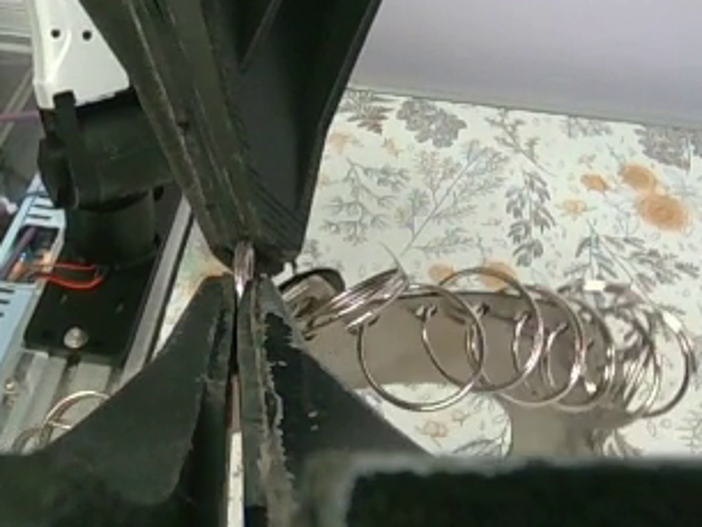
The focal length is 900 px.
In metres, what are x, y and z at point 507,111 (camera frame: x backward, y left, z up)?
(-0.805, -0.136, 0.135)

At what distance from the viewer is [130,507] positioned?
0.04 metres

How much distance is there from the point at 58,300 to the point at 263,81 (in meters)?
0.47

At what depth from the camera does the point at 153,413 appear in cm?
8.9

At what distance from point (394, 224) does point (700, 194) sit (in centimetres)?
25.3

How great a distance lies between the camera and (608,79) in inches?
34.03

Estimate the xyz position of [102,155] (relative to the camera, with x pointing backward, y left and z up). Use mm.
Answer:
(-526, 149, 65)

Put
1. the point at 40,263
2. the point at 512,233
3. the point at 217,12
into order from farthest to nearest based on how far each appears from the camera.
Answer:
1. the point at 512,233
2. the point at 40,263
3. the point at 217,12

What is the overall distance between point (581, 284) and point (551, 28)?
0.28 metres

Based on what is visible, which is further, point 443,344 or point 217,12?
point 443,344

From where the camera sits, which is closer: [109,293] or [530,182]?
[109,293]

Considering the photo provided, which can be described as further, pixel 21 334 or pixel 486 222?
pixel 486 222

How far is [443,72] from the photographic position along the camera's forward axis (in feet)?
2.87

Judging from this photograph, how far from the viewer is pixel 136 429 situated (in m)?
0.09

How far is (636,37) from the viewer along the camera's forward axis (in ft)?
2.72

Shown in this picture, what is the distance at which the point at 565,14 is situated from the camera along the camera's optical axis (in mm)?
819

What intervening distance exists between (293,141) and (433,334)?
0.44 meters

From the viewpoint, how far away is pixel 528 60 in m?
0.86

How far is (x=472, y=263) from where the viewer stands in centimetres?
67.6

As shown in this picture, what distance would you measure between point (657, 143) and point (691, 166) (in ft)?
0.11

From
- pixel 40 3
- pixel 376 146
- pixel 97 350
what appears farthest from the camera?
pixel 376 146

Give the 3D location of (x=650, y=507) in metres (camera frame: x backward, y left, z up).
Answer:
(-0.036, -0.011, -0.009)

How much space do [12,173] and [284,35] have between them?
0.58 m
